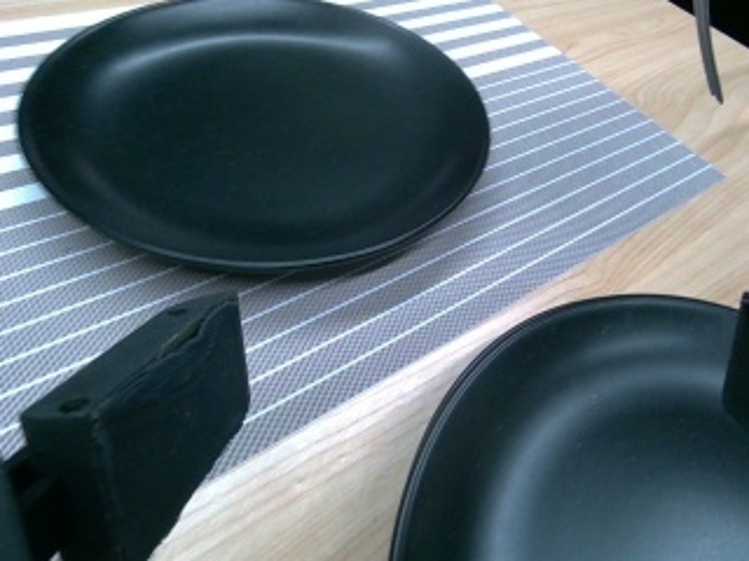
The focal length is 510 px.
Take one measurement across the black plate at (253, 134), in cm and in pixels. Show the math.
Physical span ≈ 20.1 cm
Edges: (19, 135), (488, 135)
Span in pixels = 488 - 19 = 469 px
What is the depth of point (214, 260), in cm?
18.4
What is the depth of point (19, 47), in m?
0.278
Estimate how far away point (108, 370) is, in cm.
6.4
